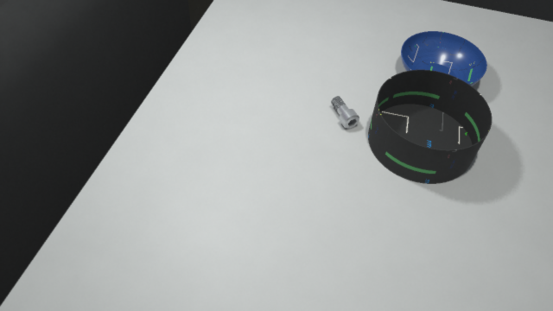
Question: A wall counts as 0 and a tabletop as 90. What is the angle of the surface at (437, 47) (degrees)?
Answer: Approximately 46°

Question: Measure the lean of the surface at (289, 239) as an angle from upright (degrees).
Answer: Approximately 90°

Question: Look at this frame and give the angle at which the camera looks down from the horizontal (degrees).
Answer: Approximately 50°

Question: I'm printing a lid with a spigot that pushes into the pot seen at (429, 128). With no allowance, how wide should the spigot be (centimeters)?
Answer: Approximately 17.7 centimetres

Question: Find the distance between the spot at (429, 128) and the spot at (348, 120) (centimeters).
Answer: Approximately 14.5 centimetres

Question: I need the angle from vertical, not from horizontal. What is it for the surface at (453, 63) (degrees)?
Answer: Approximately 56°

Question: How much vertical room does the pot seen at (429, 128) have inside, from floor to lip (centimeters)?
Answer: Approximately 7.9 centimetres

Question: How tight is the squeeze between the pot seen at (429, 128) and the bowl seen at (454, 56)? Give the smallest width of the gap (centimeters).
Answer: Approximately 1.3 centimetres

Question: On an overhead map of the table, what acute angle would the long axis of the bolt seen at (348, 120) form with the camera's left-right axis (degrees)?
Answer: Approximately 66°

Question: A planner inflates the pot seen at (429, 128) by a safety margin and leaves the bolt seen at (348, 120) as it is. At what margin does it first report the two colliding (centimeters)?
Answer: Approximately 1.9 centimetres

